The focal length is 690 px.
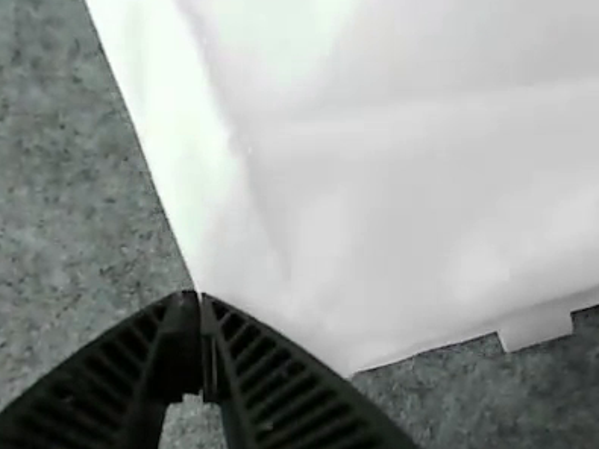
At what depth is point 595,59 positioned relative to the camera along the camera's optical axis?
0.145 meters

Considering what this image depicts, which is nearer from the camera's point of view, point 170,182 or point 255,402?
point 255,402

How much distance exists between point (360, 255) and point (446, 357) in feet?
0.105

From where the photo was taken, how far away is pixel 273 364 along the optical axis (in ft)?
0.360

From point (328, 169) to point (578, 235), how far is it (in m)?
0.055

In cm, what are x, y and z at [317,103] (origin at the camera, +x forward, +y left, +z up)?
(14.3, -0.4, 2.5)

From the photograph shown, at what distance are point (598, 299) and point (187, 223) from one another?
0.091 m

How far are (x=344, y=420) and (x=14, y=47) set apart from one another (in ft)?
0.319

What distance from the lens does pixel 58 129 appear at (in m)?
0.139

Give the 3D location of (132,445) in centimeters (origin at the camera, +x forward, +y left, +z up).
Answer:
(9.2, 2.2, -3.0)

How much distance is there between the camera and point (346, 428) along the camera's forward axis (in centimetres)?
9.6

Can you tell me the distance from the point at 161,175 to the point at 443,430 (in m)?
0.086

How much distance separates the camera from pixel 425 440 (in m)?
0.165

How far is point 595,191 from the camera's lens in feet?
0.496

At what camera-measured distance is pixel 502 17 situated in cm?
14.1

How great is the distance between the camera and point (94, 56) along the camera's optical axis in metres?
0.136

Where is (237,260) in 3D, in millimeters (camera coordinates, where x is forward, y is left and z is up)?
(148, 13, -8)

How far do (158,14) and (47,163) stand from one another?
39 mm

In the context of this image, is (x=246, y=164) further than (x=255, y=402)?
Yes

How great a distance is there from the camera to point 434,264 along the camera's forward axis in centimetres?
15.3
